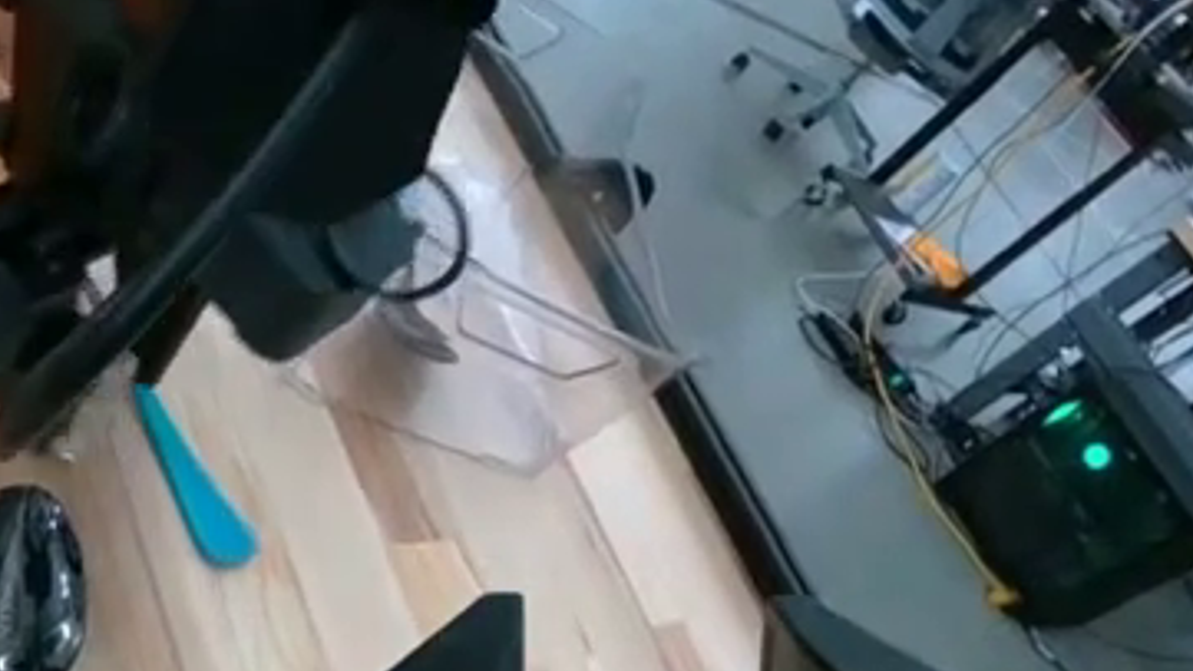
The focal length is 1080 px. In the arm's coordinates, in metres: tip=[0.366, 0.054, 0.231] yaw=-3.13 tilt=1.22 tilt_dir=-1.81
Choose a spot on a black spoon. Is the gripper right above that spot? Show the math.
Black spoon: pixel (11, 609)
Spot straight below the gripper: below the image
Gap right in the image: about -0.046 m
Gap up in the image: about 0.121 m
Image right, in the arm's axes = (cos(yaw), sin(yaw)) = (cos(-3.13), sin(-3.13)) = (-1.000, -0.012)
Image up, in the arm's axes = (-sin(yaw), cos(yaw)) = (0.012, -1.000)
Move = gap right * image right + gap up * image up = -0.046 * (-1.000, -0.012) + 0.121 * (0.012, -1.000) = (0.047, -0.120) m
New position = tip + move = (0.366, 0.054) + (0.047, -0.120) = (0.413, -0.066) m
Distance to move = sqrt(0.047^2 + (-0.120)^2) = 0.129 m
Lined up (within 0.02 m)? 0.129 >= 0.02, so no
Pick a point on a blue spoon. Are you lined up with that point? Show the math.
Blue spoon: pixel (219, 530)
Spot straight below the gripper: below the image
Gap right in the image: about 0.010 m
Gap up in the image: about 0.191 m
Image right, in the arm's axes = (cos(yaw), sin(yaw)) = (cos(-3.13), sin(-3.13)) = (-1.000, -0.012)
Image up, in the arm's axes = (-sin(yaw), cos(yaw)) = (0.012, -1.000)
Move = gap right * image right + gap up * image up = 0.010 * (-1.000, -0.012) + 0.191 * (0.012, -1.000) = (-0.008, -0.191) m
New position = tip + move = (0.366, 0.054) + (-0.008, -0.191) = (0.358, -0.137) m
Distance to move = sqrt((-0.008)^2 + (-0.191)^2) = 0.191 m
Lined up (within 0.02 m)? 0.191 >= 0.02, so no
